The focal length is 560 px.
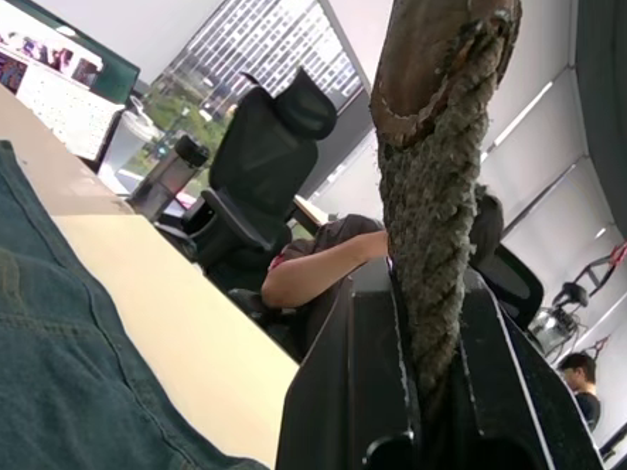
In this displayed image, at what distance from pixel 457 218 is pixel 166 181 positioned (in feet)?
3.506

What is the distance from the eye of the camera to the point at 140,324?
1.490 feet

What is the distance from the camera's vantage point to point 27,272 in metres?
0.379

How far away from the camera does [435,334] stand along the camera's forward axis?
6.5cm

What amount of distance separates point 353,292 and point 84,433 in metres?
0.269

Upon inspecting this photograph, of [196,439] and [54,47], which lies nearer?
[196,439]

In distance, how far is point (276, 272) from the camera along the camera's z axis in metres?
1.072

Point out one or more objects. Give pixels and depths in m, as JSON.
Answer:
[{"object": "braided belt", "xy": [439, 186], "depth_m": 0.064}]

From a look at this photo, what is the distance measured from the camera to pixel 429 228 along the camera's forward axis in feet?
0.212

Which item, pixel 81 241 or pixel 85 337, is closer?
pixel 85 337

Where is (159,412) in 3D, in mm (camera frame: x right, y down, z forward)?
(-97, 112, 359)

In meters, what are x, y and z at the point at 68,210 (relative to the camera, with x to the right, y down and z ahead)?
(-0.230, -0.023, 0.545)

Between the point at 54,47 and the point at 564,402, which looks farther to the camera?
the point at 54,47

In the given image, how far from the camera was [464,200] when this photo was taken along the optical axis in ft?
0.205

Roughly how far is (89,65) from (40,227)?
66.4 centimetres

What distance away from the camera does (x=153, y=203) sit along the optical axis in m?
1.080

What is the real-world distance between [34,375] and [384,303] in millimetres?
285

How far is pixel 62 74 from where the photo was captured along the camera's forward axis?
0.981 m
